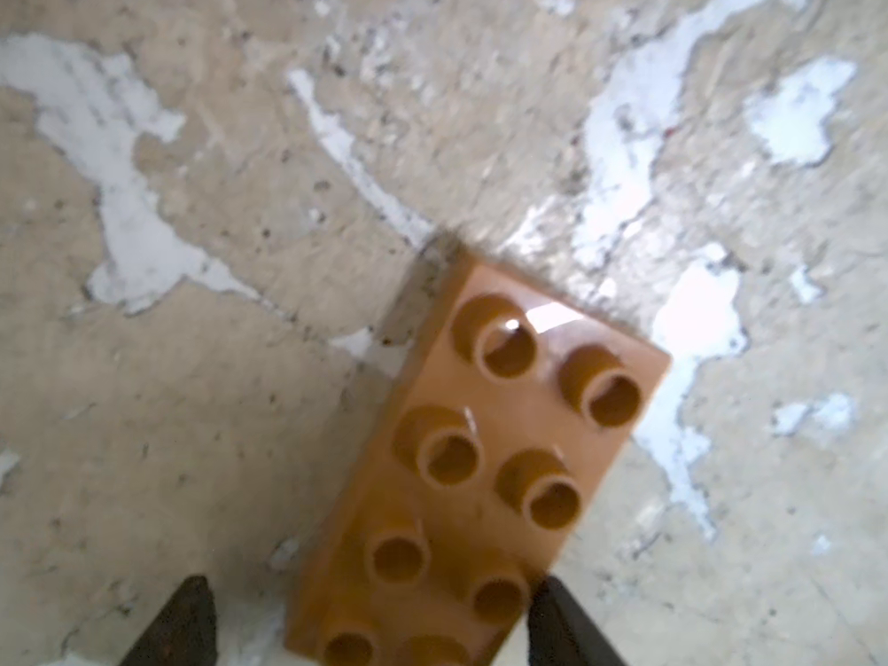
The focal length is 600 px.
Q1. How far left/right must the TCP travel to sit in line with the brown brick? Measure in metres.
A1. right by 0.013 m

